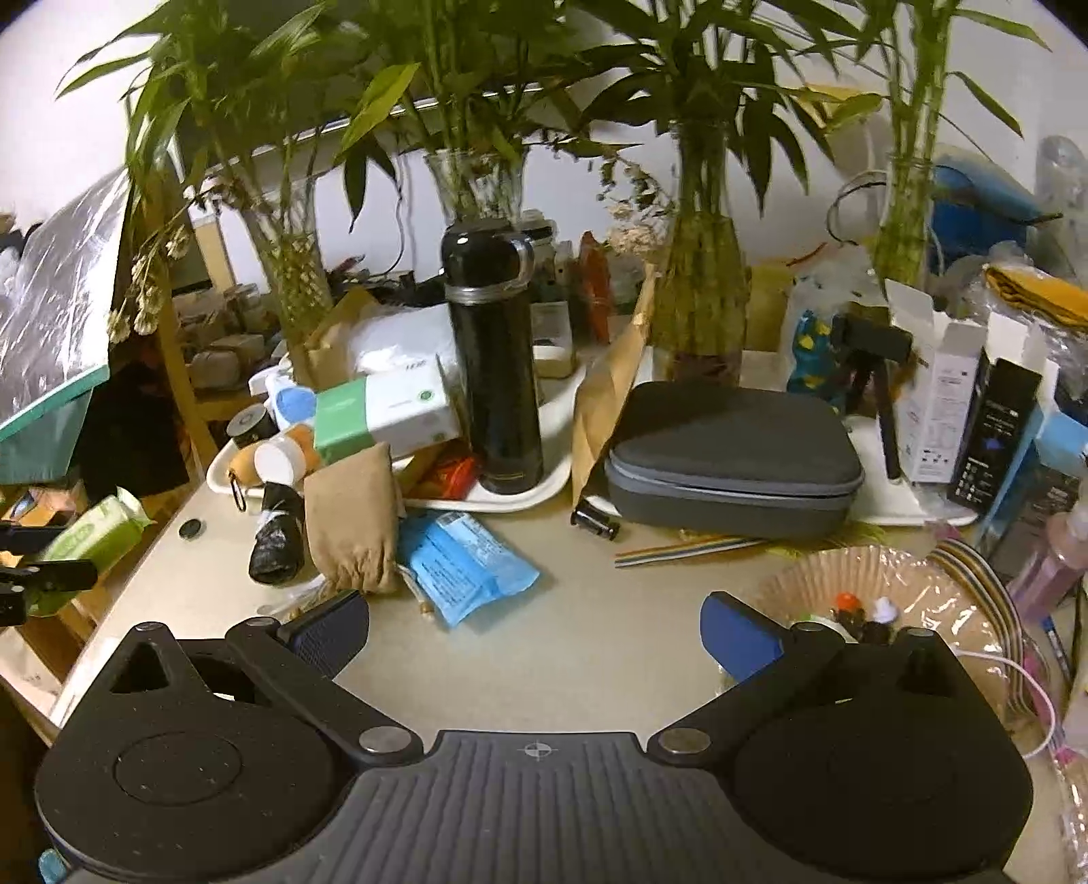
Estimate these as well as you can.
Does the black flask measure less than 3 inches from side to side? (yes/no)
Yes
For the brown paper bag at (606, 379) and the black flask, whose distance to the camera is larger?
The brown paper bag
